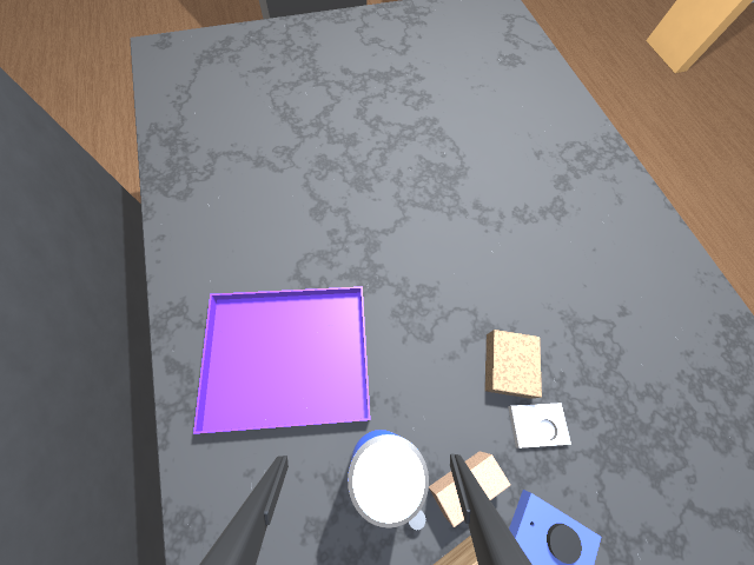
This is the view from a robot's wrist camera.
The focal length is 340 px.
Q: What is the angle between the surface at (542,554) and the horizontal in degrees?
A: 1
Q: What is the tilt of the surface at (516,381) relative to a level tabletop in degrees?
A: 0
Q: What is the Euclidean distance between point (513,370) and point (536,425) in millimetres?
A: 70
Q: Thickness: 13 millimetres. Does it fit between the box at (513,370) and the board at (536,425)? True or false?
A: False.
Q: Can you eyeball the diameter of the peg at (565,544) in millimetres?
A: 32
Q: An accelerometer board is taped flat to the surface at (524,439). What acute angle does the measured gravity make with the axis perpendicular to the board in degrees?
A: 1
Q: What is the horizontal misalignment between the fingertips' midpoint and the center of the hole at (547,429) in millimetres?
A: 217
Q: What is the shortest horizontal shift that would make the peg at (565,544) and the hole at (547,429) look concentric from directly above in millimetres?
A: 106
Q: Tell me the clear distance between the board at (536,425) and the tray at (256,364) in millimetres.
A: 170
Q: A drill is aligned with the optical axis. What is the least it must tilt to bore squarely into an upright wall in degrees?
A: 68
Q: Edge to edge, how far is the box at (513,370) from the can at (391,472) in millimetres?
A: 118
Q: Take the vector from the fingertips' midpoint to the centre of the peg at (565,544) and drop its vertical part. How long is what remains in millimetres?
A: 230
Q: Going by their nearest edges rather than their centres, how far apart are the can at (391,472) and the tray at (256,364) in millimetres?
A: 12
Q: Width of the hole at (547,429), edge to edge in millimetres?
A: 23
